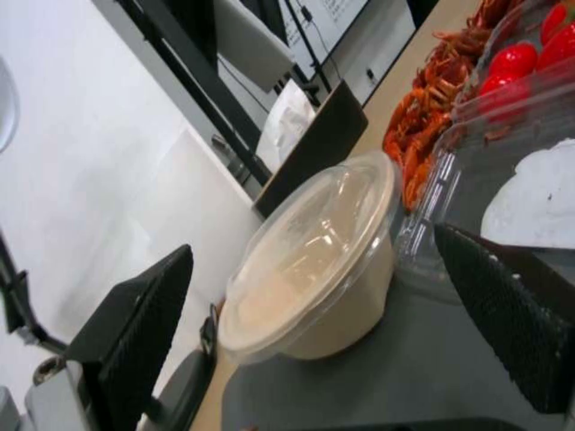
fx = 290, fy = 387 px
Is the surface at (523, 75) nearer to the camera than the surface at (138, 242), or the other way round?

The surface at (523, 75)

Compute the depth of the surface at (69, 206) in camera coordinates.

22.7in

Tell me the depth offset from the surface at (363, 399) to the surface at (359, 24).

94.8in

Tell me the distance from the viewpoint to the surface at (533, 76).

8.2in

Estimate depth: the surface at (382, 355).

7.0in

